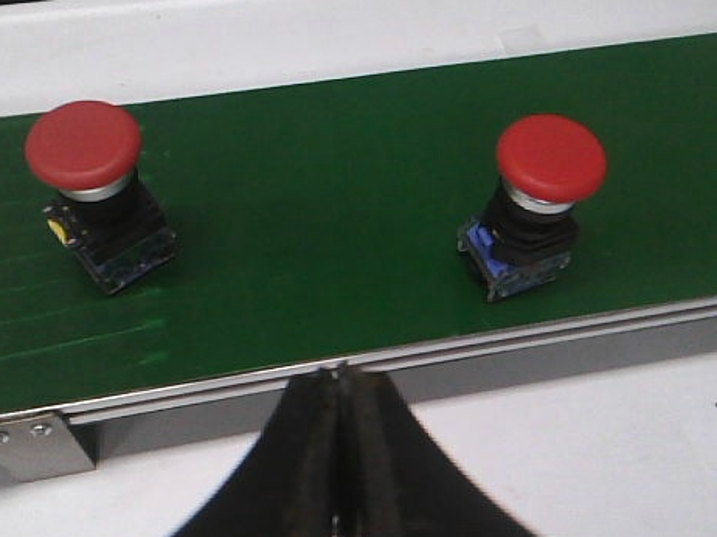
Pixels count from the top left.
Reading this image like a line of Arabic text, which would you reach first, the green conveyor belt at (317, 199) or the red button at (81, 145)? the green conveyor belt
If this image were shown on a transparent display and viewed from its front, is the red button at (81, 145) to the left or right of the green conveyor belt at (317, 199)? left
